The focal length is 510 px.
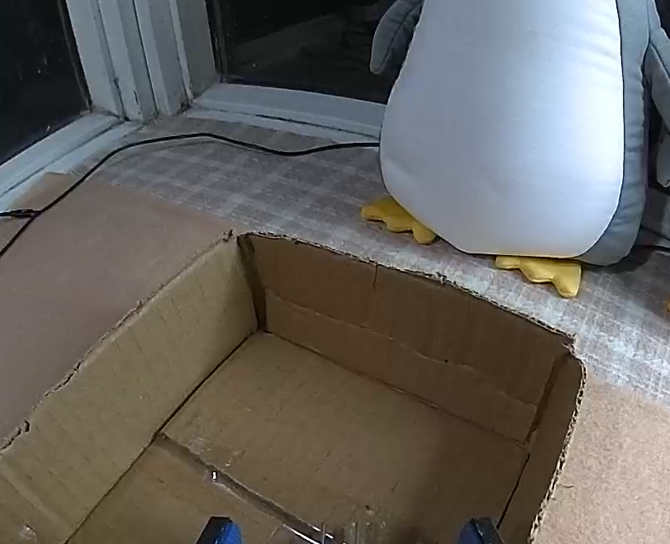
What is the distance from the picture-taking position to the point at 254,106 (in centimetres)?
52.0

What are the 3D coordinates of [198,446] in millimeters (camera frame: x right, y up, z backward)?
(-62, -76, -212)

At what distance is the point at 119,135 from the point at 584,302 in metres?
0.496

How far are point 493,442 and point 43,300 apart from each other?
0.300 m

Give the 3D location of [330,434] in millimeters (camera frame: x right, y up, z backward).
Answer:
(-2, -70, -214)

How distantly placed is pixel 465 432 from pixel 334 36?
1.313 ft

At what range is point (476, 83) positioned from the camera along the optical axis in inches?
10.17

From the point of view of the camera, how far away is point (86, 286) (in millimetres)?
323

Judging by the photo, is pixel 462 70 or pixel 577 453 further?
pixel 462 70

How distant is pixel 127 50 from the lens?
504mm

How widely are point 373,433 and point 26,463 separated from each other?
14.7 cm

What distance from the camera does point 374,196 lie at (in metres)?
0.383

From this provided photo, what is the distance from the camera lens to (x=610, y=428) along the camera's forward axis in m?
0.213

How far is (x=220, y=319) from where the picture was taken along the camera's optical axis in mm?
245

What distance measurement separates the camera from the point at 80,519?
18.5 cm

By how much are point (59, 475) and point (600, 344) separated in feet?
0.915

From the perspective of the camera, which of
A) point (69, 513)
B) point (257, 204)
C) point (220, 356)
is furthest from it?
point (257, 204)

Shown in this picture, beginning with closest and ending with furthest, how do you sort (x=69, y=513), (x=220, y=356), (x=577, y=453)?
(x=69, y=513), (x=577, y=453), (x=220, y=356)

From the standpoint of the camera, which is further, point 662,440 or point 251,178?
point 251,178

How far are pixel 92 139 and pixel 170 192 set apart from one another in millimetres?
201

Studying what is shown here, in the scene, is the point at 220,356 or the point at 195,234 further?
the point at 195,234

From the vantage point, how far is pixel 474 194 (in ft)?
0.925

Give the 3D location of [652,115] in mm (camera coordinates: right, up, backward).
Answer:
(184, 106, -255)
